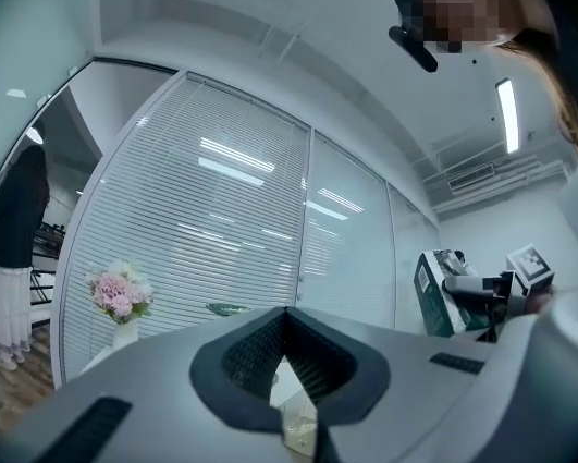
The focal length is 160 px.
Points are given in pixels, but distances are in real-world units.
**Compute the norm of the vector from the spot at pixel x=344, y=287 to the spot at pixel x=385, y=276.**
Approximately 57.6 cm

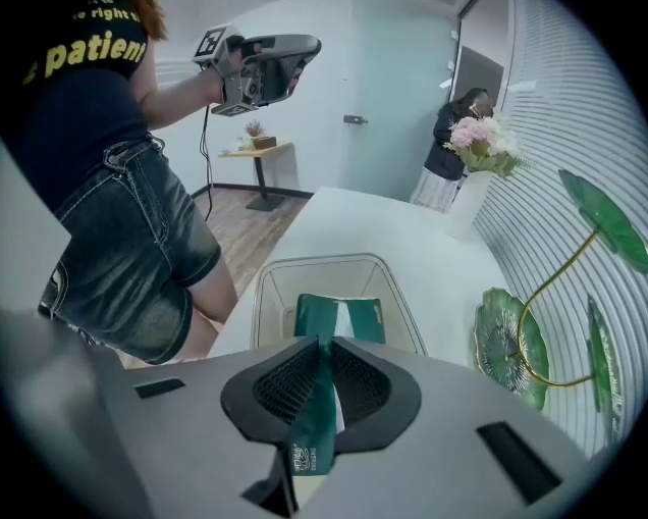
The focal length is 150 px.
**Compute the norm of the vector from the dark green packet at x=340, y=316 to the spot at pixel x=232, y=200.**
Approximately 240.5 cm

